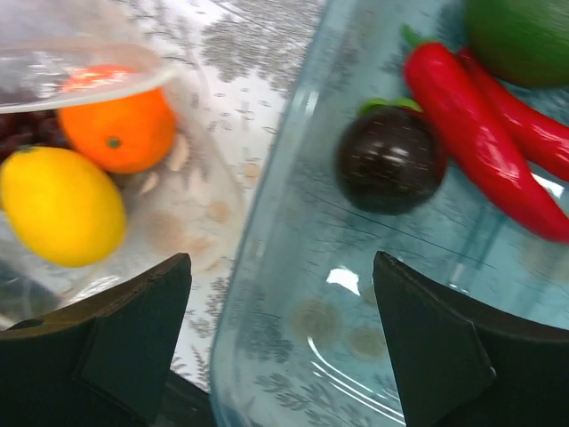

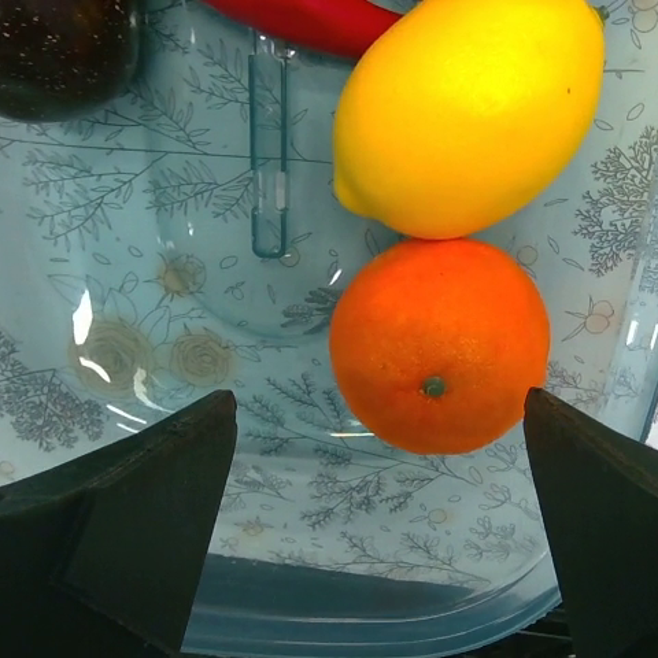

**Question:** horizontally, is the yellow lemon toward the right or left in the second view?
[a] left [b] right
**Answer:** b

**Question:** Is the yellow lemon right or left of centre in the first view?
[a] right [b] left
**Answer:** b

